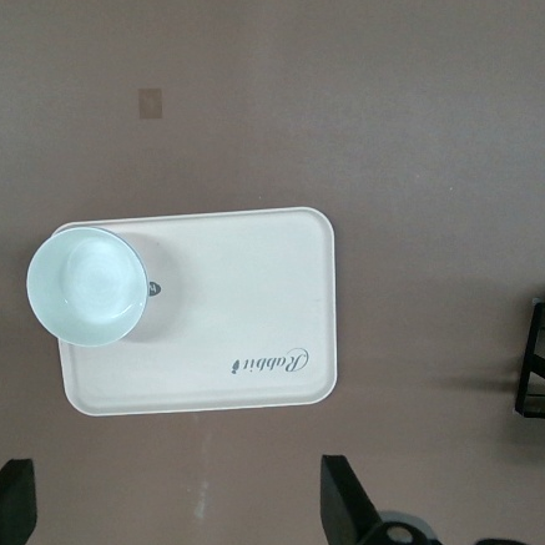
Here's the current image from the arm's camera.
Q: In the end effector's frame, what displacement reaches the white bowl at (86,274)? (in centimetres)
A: The TCP reaches the white bowl at (86,274) after a tool-frame translation of 12.4 centimeters left, 4.0 centimeters up and 36.0 centimeters forward.
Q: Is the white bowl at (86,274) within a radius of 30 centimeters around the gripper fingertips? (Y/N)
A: N.
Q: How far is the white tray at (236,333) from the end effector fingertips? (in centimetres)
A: The straight-line distance between the gripper tips and the white tray is 37.9 centimeters.
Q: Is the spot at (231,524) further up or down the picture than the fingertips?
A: The spot at (231,524) is further down in the picture.
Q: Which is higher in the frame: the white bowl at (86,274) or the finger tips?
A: The white bowl at (86,274) is higher in the frame.
